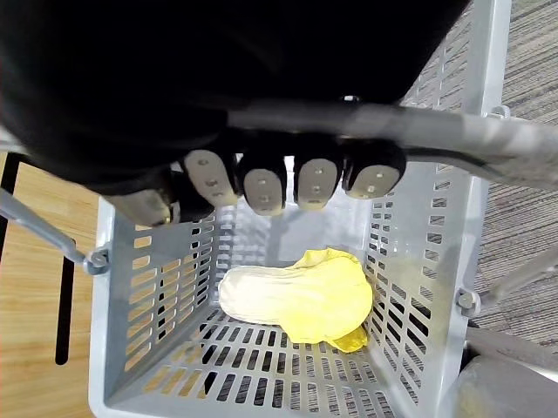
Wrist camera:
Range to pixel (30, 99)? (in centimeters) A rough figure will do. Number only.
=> 4
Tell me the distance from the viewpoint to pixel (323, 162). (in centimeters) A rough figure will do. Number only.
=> 7
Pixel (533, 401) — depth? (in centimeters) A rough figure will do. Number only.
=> 10
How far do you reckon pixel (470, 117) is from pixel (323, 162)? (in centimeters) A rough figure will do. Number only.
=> 4
